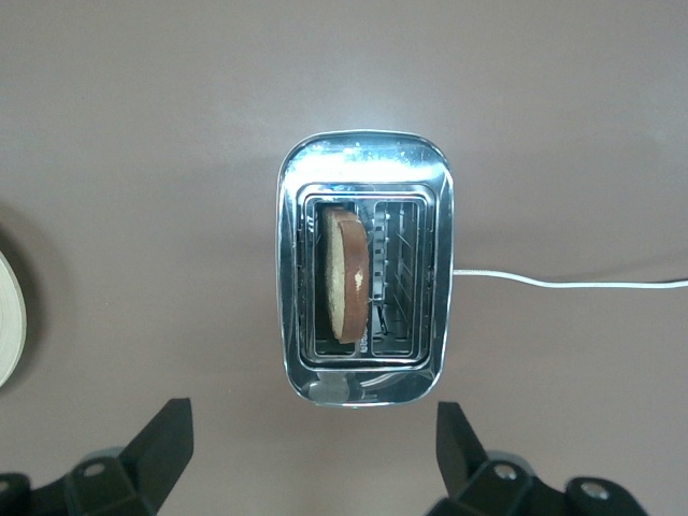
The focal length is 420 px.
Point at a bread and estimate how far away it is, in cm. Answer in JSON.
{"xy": [347, 269], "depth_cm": 30.9}
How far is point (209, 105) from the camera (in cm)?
50.5
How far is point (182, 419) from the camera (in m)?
0.14
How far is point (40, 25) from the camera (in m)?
0.48
